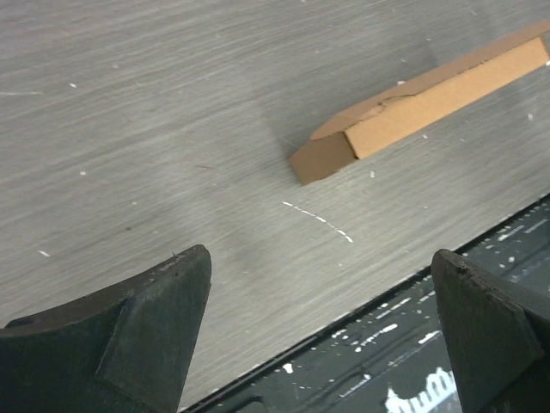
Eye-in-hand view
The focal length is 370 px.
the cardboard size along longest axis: 231 mm
